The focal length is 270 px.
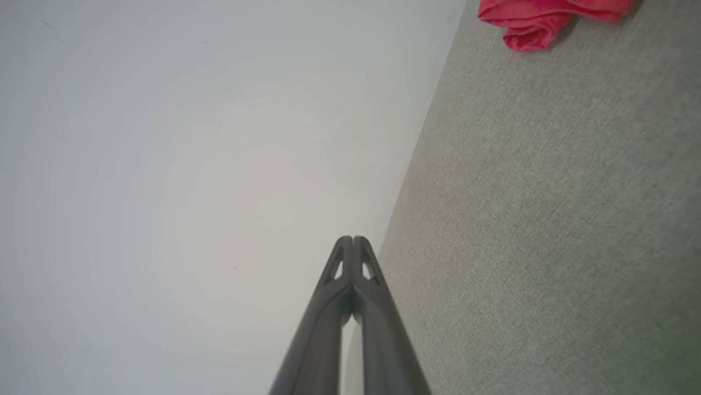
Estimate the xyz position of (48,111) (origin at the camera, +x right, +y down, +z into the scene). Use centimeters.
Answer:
(-49.6, -14.6, 42.4)

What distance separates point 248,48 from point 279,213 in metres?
0.307

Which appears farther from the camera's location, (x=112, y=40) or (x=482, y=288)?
(x=112, y=40)

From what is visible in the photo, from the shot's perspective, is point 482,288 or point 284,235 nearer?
point 482,288

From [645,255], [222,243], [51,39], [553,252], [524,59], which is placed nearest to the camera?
[645,255]

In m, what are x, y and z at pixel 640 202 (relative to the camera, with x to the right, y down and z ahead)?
(0.117, 0.001, 0.104)

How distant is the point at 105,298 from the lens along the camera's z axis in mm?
591

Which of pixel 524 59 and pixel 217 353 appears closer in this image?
pixel 524 59

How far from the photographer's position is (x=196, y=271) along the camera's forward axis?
59.6cm

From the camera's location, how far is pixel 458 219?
227 mm

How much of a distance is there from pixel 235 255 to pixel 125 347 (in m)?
0.398

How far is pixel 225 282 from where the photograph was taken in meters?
0.618

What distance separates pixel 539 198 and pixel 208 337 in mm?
795

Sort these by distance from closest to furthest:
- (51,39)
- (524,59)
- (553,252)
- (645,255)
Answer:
(645,255) < (553,252) < (524,59) < (51,39)

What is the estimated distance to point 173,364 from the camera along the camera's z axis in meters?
0.704

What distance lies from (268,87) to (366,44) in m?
0.189

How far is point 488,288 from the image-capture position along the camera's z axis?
18.3cm

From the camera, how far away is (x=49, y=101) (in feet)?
1.374

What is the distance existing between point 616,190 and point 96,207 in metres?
0.713

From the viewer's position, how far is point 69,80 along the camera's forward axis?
41.1 cm

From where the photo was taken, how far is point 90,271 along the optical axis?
21.96 inches

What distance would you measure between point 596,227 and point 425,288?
17.1 centimetres

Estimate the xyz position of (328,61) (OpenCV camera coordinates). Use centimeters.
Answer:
(-3.6, -24.1, 47.5)
